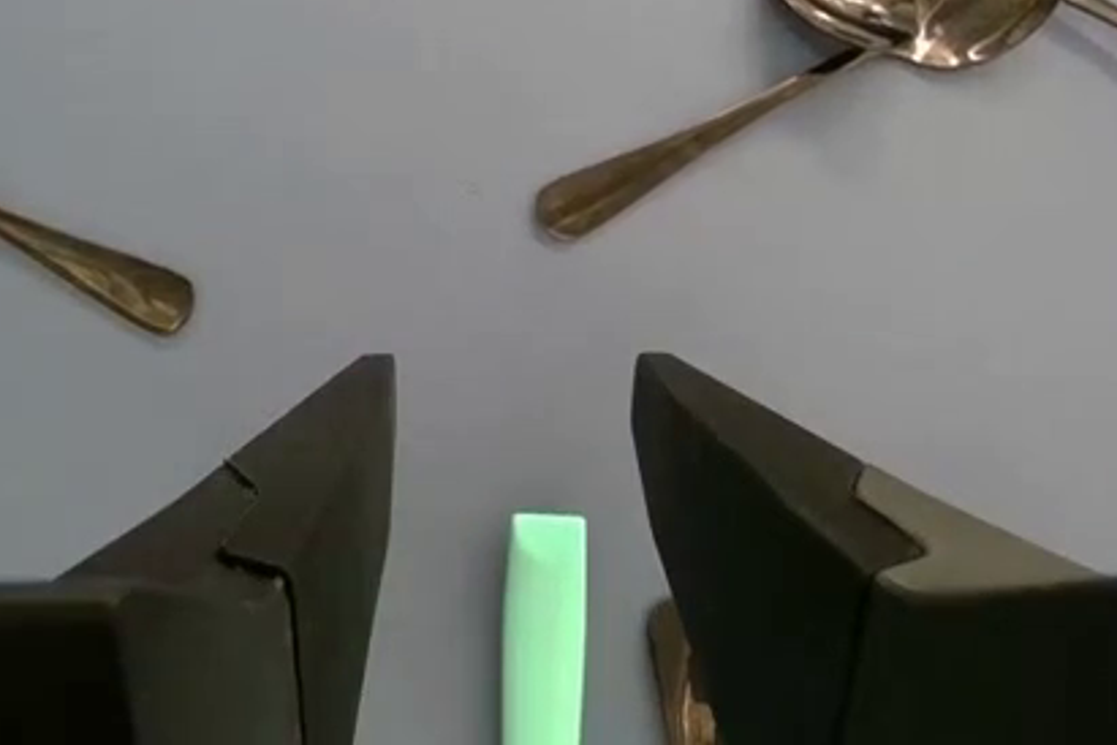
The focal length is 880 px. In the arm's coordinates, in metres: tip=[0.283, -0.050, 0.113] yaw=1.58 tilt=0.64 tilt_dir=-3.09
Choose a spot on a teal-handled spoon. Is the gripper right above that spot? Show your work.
Teal-handled spoon: pixel (544, 599)
Going straight down, the gripper lands at: (509, 462)
Error right in the image ≈ 0.009 m
Error up in the image ≈ -0.032 m
Image right, in the arm's axes = (cos(yaw), sin(yaw)) = (cos(1.58), sin(1.58)) = (-0.009, 1.000)
Image up, in the arm's axes = (-sin(yaw), cos(yaw)) = (-1.000, -0.009)
Move = error right * image right + error up * image up = 0.009 * (-0.009, 1.000) + (-0.032) * (-1.000, -0.009) = (0.032, 0.009) m
Goal = tip + move = (0.283, -0.050) + (0.032, 0.009) = (0.315, -0.041) m
Distance to move = sqrt(0.032^2 + 0.009^2) = 0.033 m
Lined up (within 0.02 m)? 0.033 >= 0.02, so no
